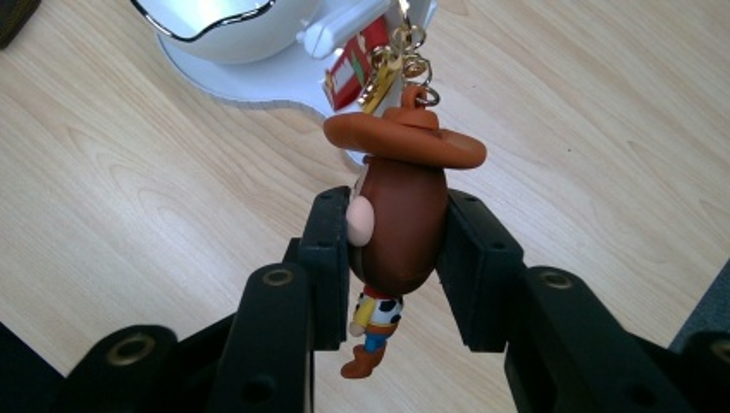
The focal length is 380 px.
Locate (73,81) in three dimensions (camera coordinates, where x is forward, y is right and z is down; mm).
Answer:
(299, -235, -100)

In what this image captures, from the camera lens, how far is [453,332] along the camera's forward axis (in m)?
0.29

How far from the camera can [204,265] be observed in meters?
0.29

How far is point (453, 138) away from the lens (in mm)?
87

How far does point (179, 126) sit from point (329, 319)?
274 millimetres

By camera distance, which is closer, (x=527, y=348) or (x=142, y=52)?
(x=527, y=348)

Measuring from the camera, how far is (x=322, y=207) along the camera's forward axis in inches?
3.72

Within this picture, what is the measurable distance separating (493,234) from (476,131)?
0.24m

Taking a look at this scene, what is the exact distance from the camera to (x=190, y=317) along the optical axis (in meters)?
0.28

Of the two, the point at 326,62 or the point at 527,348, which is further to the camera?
the point at 326,62

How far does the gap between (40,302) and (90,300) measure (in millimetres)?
37

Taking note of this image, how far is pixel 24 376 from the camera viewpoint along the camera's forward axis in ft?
1.01

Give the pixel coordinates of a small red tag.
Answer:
[352,64]

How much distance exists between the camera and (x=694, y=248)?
11.99 inches

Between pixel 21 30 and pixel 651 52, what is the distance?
525mm

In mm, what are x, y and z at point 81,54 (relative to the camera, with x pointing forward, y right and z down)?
(302, -230, -124)

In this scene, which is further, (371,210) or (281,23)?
(281,23)

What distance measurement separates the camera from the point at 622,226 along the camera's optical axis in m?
0.30

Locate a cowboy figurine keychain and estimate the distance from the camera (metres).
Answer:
(396, 217), 0.091 metres
